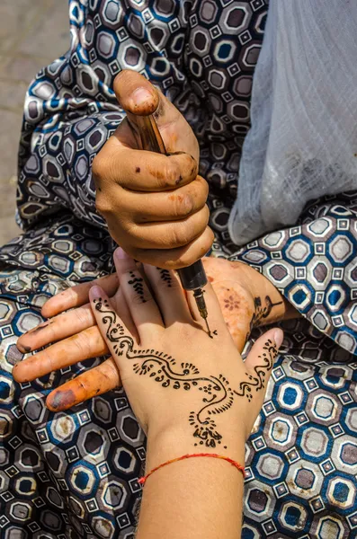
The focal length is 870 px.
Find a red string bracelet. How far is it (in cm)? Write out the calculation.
Position in the image: (191, 456)
Opposite edges: (138, 480), (243, 466)
Apparent size = √((243 − 138)² + (480 − 466)²) = 106 px
True size ≈ 5.8 cm
Distance from the camera = focal length × true size ÷ apparent size = 870 × 5.8 ÷ 106 = 47.6 cm
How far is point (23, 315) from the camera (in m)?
0.561
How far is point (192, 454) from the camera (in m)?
0.481
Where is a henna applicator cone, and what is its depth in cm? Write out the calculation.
Position in the image: (196, 269)
Opposite edges: (140, 117), (210, 336)
Apparent size = √((210 − 140)² + (336 − 117)²) = 230 px
True size ≈ 12.4 cm
Distance from the camera = focal length × true size ÷ apparent size = 870 × 12.4 ÷ 230 = 46.9 cm
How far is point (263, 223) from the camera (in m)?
0.632
